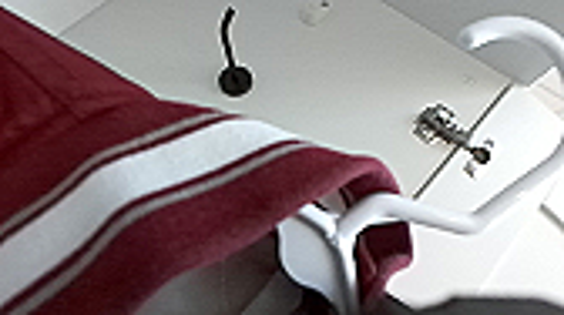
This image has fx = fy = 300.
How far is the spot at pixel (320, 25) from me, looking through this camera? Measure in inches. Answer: 16.8 in.
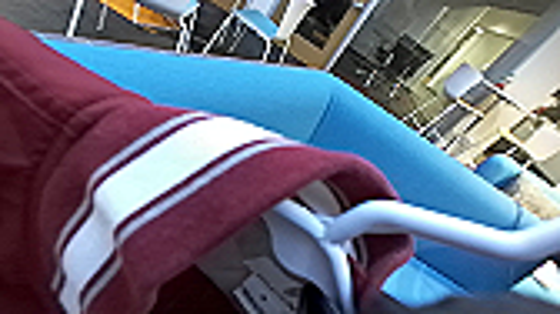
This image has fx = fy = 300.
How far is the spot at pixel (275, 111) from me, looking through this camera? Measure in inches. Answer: 27.7 in.
